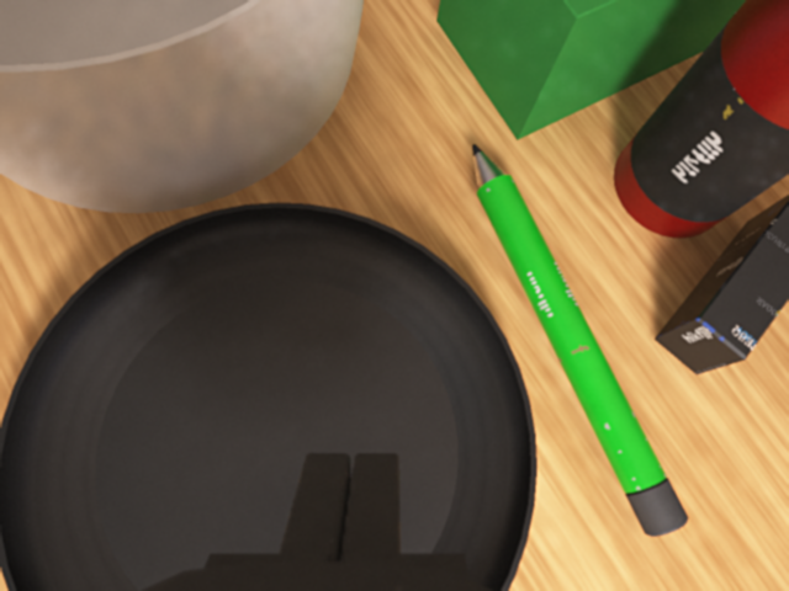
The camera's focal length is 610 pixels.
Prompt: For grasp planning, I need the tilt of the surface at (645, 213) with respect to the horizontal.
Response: 90 deg

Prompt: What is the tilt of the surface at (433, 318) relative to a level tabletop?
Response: 27 deg

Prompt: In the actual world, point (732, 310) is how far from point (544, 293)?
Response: 5.7 cm

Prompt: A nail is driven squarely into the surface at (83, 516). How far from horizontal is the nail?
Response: 69 deg

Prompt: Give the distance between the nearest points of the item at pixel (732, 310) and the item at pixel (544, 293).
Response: 2.3 cm

